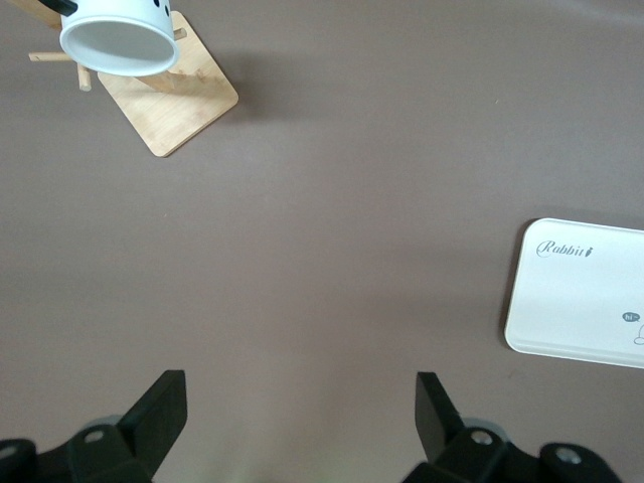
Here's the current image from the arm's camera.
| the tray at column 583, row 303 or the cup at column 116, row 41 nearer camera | cup |
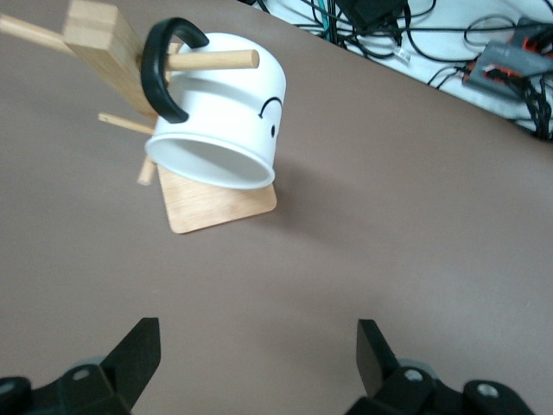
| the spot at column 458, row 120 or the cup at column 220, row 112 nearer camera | cup at column 220, row 112 |
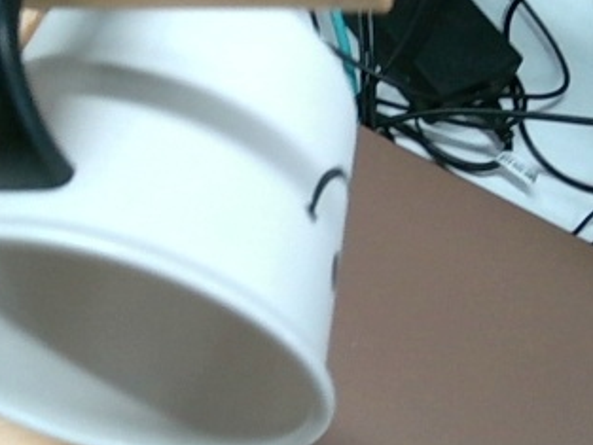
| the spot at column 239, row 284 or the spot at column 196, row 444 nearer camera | spot at column 239, row 284 |
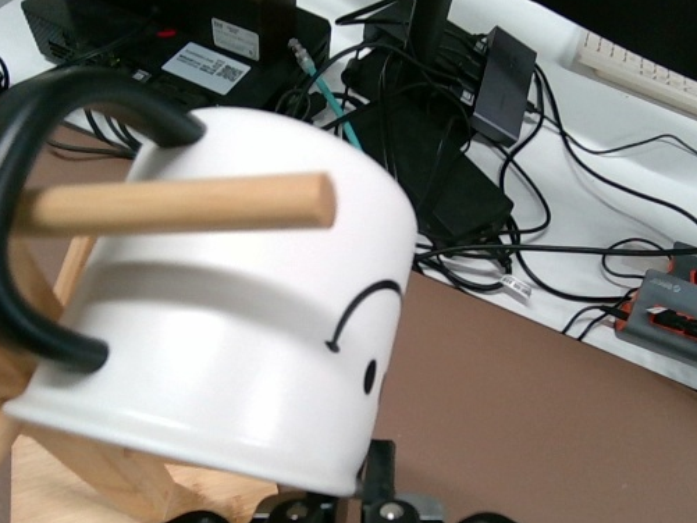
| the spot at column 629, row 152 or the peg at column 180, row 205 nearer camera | peg at column 180, row 205 |
